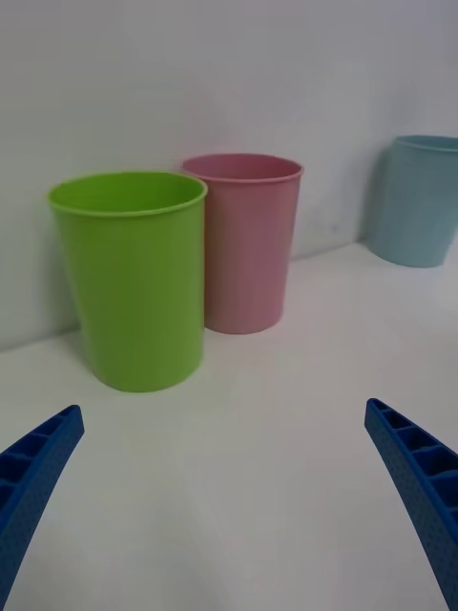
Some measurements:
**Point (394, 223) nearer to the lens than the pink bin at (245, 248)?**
No

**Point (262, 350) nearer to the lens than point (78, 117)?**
No

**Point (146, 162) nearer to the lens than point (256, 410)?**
No

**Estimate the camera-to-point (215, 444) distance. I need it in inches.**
About 15.3 in.

